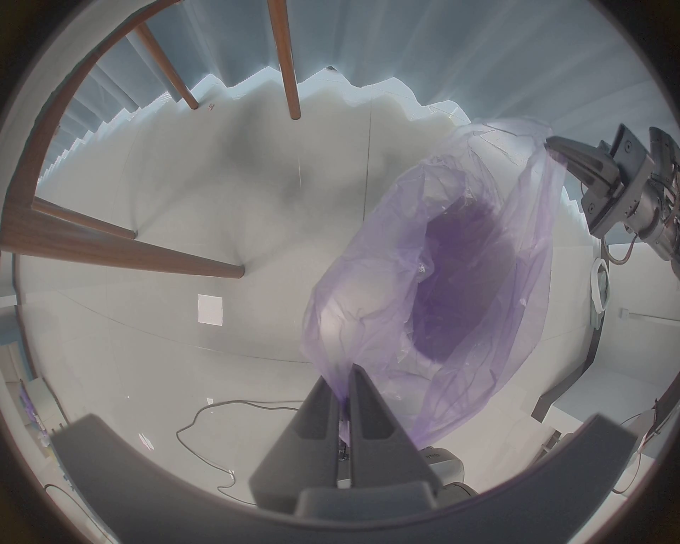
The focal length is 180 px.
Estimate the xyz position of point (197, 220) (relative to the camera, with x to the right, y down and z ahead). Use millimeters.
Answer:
(-344, -127, 366)

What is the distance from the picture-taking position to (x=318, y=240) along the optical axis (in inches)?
15.95

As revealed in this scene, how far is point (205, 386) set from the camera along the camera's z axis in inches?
14.93

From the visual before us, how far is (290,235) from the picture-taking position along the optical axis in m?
0.40

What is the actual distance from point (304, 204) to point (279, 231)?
84 millimetres

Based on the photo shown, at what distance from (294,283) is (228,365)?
277 millimetres

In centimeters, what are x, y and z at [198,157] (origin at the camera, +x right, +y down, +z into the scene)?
(-36.8, -29.9, 35.4)

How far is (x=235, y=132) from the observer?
14.37 inches

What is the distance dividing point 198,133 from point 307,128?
31.2 centimetres

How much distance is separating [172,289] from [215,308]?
13.7cm

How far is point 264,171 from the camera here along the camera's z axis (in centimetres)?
38.2

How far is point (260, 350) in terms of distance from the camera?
15.73 inches

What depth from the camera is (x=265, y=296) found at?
15.64 inches

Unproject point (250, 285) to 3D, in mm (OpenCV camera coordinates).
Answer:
(-204, 29, 392)

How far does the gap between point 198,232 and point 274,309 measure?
0.26 meters

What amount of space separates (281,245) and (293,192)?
0.415 ft

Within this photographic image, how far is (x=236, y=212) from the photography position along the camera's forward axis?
1.244ft

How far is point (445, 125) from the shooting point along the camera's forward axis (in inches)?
16.87
